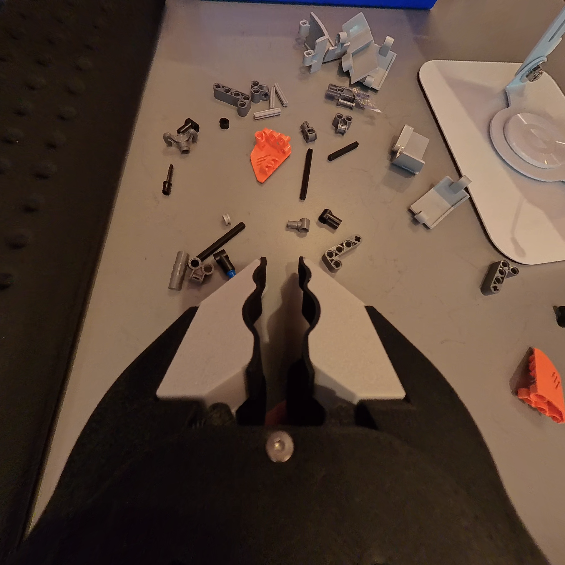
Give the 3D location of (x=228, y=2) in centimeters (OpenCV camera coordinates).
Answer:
(-5.4, -27.7, 23.4)

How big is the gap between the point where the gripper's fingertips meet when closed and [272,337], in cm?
5.0

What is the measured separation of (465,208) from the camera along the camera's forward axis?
0.650 ft

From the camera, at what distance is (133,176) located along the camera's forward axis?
16.7cm

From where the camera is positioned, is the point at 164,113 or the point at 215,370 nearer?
the point at 215,370

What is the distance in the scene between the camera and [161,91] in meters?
0.191

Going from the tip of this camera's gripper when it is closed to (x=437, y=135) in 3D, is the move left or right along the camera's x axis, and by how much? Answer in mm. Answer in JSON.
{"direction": "right", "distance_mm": 142}

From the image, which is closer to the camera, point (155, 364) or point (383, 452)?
point (383, 452)

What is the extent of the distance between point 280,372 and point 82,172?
169mm

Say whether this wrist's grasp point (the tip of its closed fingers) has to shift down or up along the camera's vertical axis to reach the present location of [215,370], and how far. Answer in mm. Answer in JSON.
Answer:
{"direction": "down", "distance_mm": 41}

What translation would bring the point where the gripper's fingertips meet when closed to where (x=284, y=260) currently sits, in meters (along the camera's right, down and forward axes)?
(0.001, -0.001, 0.012)

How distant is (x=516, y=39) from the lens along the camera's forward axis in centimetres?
28.4

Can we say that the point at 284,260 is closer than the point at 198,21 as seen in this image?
Yes

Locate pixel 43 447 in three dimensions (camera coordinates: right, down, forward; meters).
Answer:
(-0.116, 0.080, 0.116)

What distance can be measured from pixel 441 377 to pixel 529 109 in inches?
12.95

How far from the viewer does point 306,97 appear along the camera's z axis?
0.212 metres

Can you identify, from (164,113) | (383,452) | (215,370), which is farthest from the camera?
(164,113)

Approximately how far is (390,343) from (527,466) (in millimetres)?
161

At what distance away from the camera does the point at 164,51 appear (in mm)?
204

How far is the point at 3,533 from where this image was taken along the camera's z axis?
0.320 ft

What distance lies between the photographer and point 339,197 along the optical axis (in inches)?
7.30

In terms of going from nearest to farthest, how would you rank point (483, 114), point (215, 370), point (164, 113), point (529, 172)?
point (215, 370)
point (164, 113)
point (529, 172)
point (483, 114)

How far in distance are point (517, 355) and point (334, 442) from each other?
0.192 metres

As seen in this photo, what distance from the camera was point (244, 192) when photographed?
175 millimetres

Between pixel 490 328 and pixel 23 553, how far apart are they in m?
0.231

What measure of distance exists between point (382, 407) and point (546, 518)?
0.182m

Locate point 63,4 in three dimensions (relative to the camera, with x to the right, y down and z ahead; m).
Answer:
(-0.162, -0.205, 0.175)
